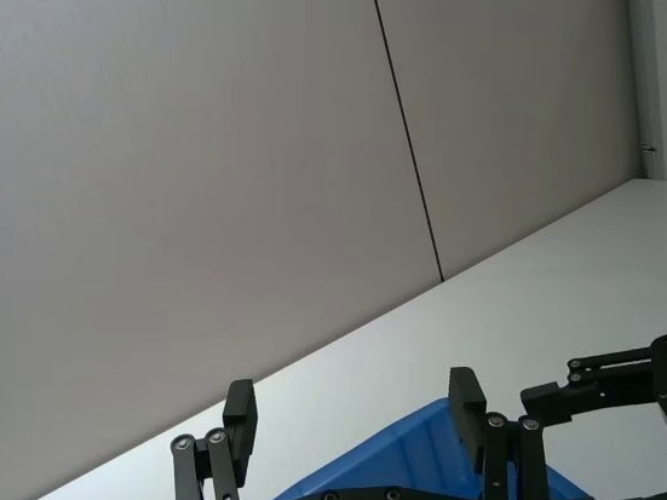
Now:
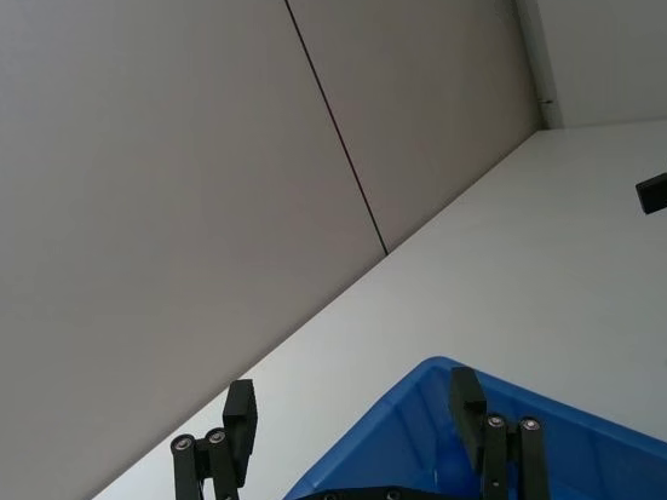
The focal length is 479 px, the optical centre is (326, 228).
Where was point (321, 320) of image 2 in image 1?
[362, 334]
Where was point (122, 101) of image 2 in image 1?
[209, 99]
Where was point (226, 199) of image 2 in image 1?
[290, 202]
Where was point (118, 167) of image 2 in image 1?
[195, 159]
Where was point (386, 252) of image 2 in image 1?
[442, 279]
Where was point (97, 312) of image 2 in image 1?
[155, 288]
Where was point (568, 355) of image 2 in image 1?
[601, 427]
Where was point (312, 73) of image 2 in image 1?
[395, 92]
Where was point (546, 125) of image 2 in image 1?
[645, 173]
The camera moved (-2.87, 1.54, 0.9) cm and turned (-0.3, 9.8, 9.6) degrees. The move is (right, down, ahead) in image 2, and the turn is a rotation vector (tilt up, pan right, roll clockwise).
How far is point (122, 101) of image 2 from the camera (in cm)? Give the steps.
In image 1: (209, 99)
Lens distortion: small
Without the rotation = (209, 99) rotated by (0.3, -9.8, -9.6) degrees = (96, 118)
Shift in x = 96 - 122 = -26 px
Pixels from centre = 96 - 326 = -230 px
Depth = (focal length × move right - pixels from centre × move ahead) / shift = (479 × (-2.87) - (-230) × 0.9) / (-26) = (-1374.73 - (-207)) / (-26) = -1167.73 / (-26) = 44.9 cm
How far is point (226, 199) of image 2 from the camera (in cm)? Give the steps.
In image 1: (290, 202)
Lens distortion: small
Without the rotation = (290, 202) rotated by (0.3, -9.8, -9.6) degrees = (202, 212)
Shift in x = 202 - 226 = -24 px
Pixels from centre = 202 - 326 = -124 px
Depth = (focal length × move right - pixels from centre × move ahead) / shift = (479 × (-2.87) - (-124) × 0.9) / (-24) = (-1374.73 - (-111.6)) / (-24) = -1263.13 / (-24) = 52.6 cm
